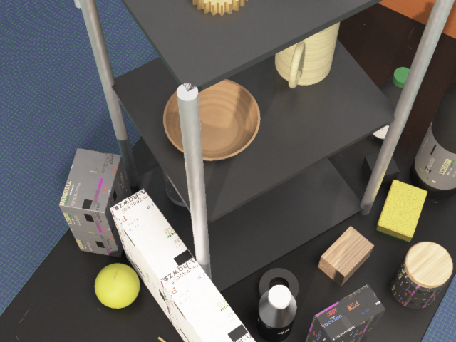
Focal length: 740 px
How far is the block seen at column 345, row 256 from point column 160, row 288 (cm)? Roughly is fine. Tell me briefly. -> Approximately 30 cm.
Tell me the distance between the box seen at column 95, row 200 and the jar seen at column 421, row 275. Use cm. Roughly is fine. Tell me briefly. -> About 48 cm.
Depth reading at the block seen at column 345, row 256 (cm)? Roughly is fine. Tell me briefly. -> The depth is 114 cm.
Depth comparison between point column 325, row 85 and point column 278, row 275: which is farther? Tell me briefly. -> Probably point column 278, row 275.
